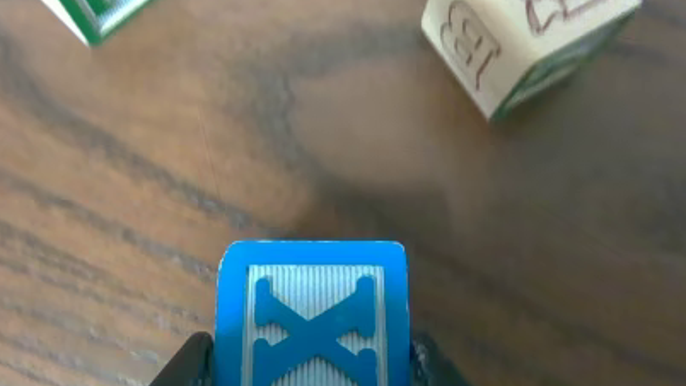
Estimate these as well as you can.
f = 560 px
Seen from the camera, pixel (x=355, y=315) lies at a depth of 3.4 in.
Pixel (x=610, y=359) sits 5.0 in from the camera.
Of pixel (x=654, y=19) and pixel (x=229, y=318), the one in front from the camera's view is pixel (x=229, y=318).
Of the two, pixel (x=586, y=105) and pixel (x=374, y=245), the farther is pixel (x=586, y=105).
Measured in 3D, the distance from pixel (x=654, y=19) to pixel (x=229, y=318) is 5.3 in.
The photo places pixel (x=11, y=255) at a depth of 4.8 in.
